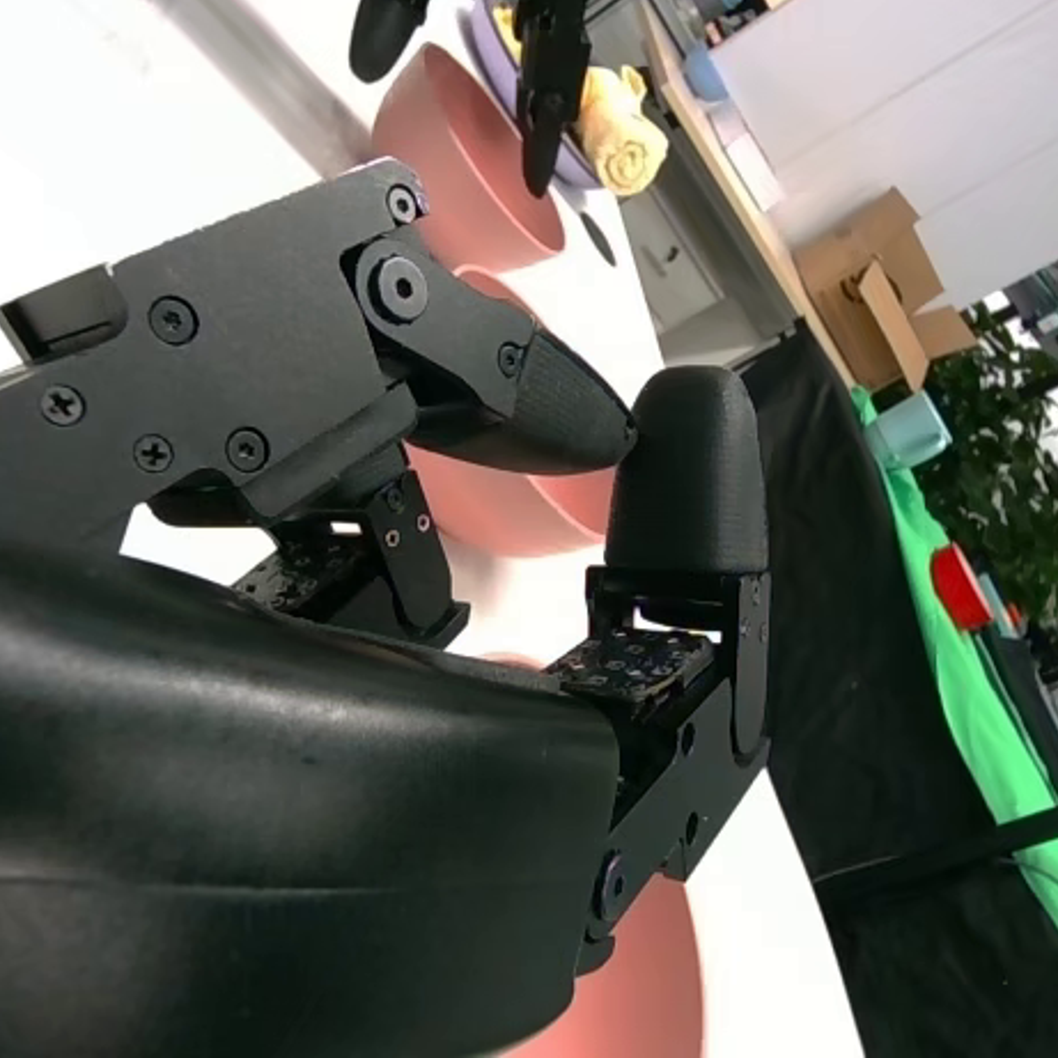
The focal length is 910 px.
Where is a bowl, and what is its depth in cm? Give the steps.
Position in the image: (439, 122)
Endpoints: (404, 68), (517, 268)
Size in pixels = √((517 - 404)² + (268 - 68)²) = 230 px
Actual size ≈ 10.7 cm
Distance = focal length × actual size / size in pixels = 910 × 10.7 / 230 = 42.3 cm
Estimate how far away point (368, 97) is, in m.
0.510
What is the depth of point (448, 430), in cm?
10.4
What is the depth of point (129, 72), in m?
0.315
